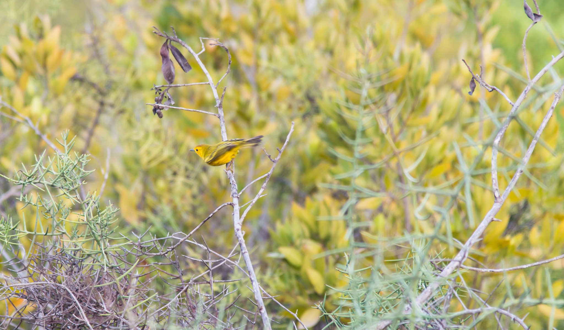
[request] What distance separates the grey weathered stick near [268, 174] from the camera?
A: 74.3 cm B: 116.4 cm
[reply] A
[request] Quick one: depth of the hanging seed pod near [167, 64]?
A: 83.7 cm B: 57.0 cm C: 122.9 cm D: 38.8 cm
[reply] A
[request] What's the distance to point [67, 283] from the camera position?
A: 77.2 cm B: 10.4 cm C: 20.3 cm D: 39.6 cm
[reply] A
[request] Tell me how far it is between the hanging seed pod near [167, 64] and the grey weathered stick near [268, 174].
A: 24.1 cm B: 16.2 cm
[reply] A
[request] please estimate depth for point [72, 182]
A: 130.7 cm B: 78.6 cm
[reply] B
[request] Length of the straight line joining point [72, 182] and point [67, 283]?
A: 27.2 cm B: 13.9 cm
[reply] B
